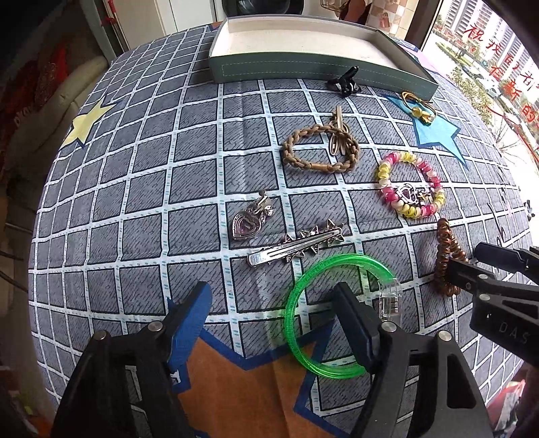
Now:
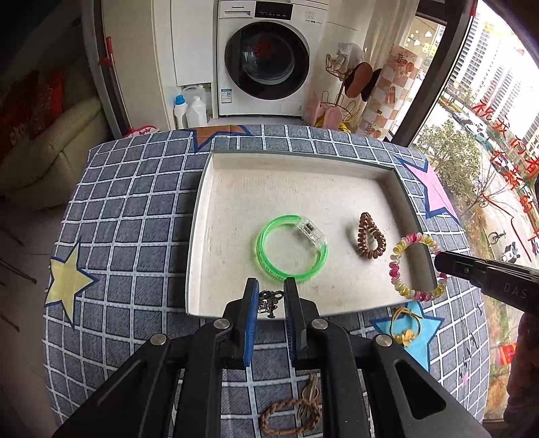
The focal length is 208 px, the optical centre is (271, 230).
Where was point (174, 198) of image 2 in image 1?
[192, 53]
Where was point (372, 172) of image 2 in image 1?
[360, 34]
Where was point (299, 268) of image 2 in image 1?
hidden
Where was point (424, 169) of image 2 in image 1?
[416, 51]
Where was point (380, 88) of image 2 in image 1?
[373, 15]
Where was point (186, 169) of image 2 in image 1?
[202, 42]
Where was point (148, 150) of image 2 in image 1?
[166, 44]
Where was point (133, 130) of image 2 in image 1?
hidden
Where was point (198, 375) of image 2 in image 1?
on the gripper
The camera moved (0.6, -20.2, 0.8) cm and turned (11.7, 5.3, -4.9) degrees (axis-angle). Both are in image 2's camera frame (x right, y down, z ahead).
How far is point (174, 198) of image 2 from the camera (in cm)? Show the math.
In image 1: (192, 53)
Lens distortion: too large to triangulate
Depth ≈ 25.8 cm
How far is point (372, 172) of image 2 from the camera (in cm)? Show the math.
In image 1: (360, 34)
Lens distortion: too large to triangulate
Depth ≈ 30.2 cm
